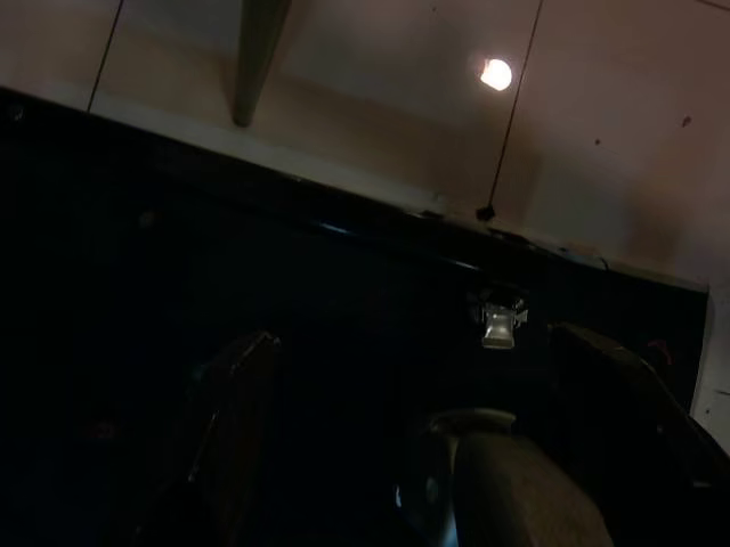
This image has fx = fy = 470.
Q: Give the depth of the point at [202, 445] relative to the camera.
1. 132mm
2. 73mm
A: 2
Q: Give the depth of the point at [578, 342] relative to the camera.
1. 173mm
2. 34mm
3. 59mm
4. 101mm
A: 4
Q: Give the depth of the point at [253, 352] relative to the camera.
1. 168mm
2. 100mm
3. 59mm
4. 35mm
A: 2
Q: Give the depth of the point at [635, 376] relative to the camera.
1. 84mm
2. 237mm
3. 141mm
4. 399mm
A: 1
